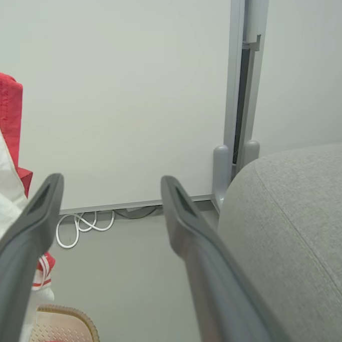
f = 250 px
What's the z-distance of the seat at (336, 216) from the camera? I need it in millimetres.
299 mm.

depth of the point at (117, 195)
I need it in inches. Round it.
29 in.

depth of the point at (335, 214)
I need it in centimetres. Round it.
30 cm.

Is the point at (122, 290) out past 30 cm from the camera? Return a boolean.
True

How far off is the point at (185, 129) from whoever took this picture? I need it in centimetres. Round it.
66 cm.

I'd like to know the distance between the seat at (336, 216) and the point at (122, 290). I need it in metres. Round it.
0.48 m.

